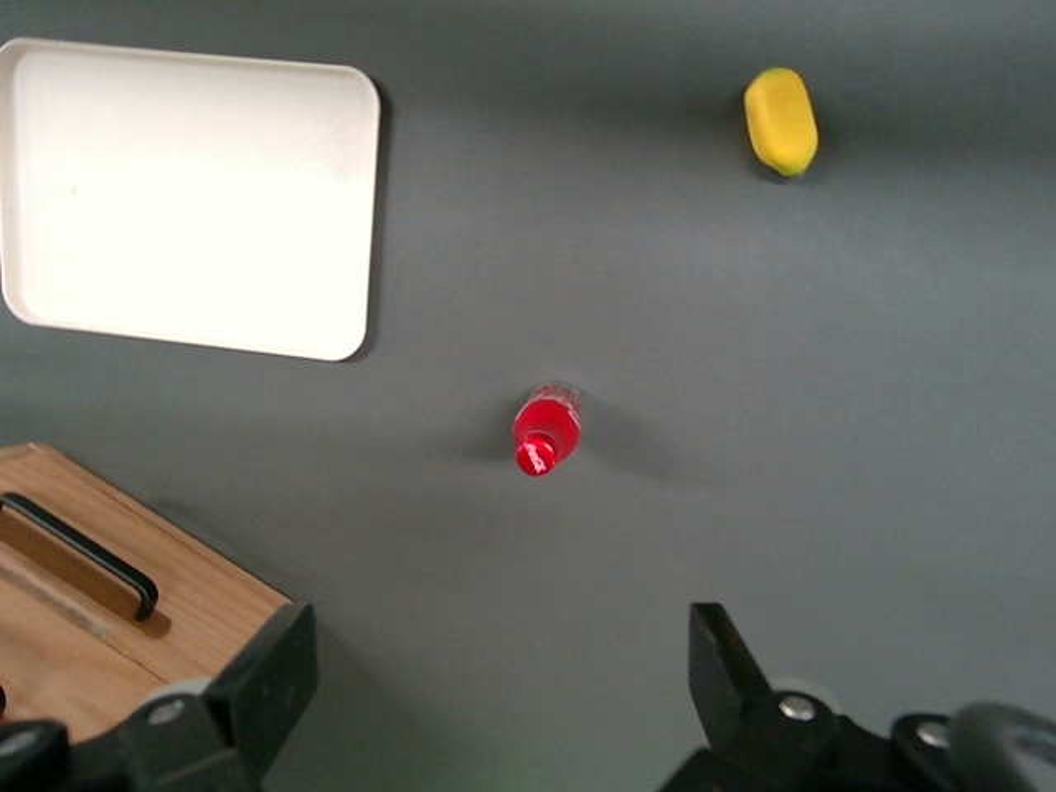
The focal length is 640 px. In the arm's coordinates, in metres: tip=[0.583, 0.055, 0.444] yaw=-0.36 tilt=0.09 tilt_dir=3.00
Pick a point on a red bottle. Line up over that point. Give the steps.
Red bottle: pixel (548, 419)
Going straight down, the gripper lands at: (572, 380)
Offset right in the picture ≈ -0.012 m
Offset up in the picture ≈ -0.012 m
Picture right, in the arm's axes = (cos(yaw), sin(yaw)) = (cos(-0.36), sin(-0.36)) = (0.936, -0.352)
Picture up, in the arm's axes = (-sin(yaw), cos(yaw)) = (0.352, 0.936)
Move = offset right × picture right + offset up × picture up = -0.012 × (0.936, -0.352) + (-0.012) × (0.352, 0.936) = (-0.015, -0.007) m
Goal = tip + move = (0.583, 0.055) + (-0.015, -0.007) = (0.568, 0.048) m
Length of the move = √((-0.015)² + (-0.007)²) = 0.017 m
Lined up before moving (within 0.02 m)? 0.017 < 0.02, so yes
